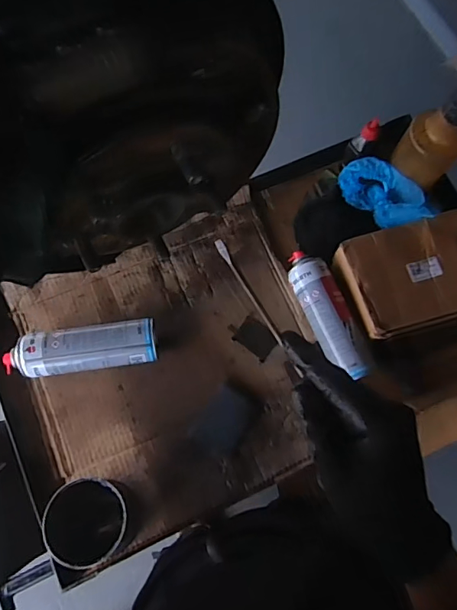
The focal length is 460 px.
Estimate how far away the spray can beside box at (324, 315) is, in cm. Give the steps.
Opposite edges: (297, 251), (359, 379)
True size ≈ 22.1 cm
Size in the image = √((359 - 297)² + (379 - 251)²) = 142 px
Distance = focal length · true size / size in the image = 460 · 22.1 / 142 = 71.6 cm
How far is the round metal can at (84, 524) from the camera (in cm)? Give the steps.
Opposite edges: (84, 478), (84, 571)
True size ≈ 12.3 cm
Size in the image = 571 - 478 = 93 px
Distance = focal length · true size / size in the image = 460 · 12.3 / 93 = 60.8 cm
